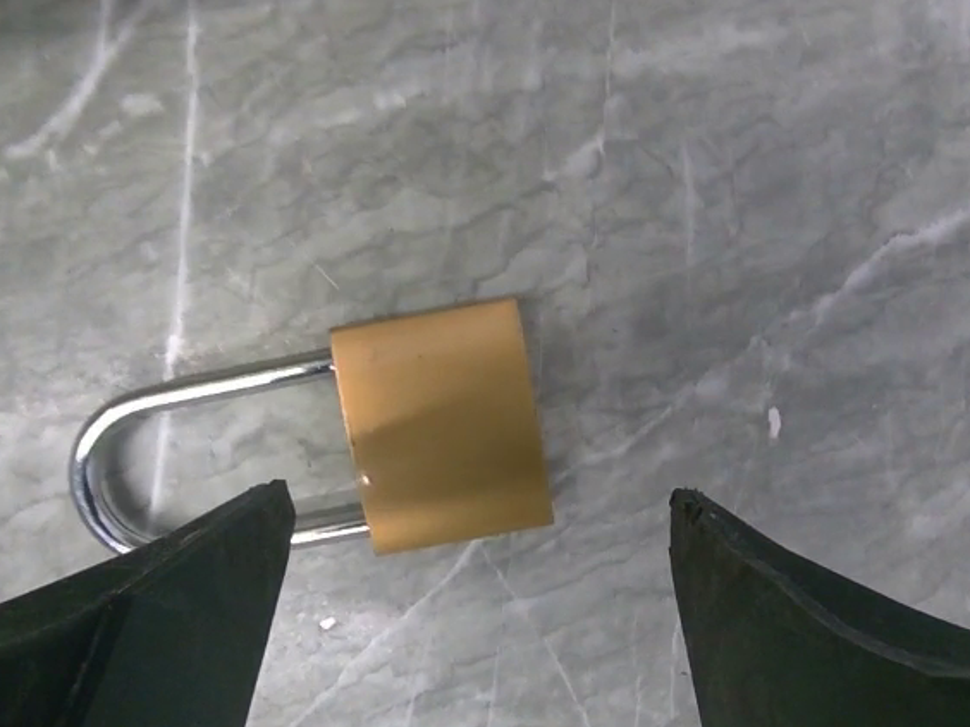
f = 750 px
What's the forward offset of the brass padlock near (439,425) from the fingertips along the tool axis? 2.9 cm
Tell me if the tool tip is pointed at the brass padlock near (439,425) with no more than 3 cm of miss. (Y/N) Y
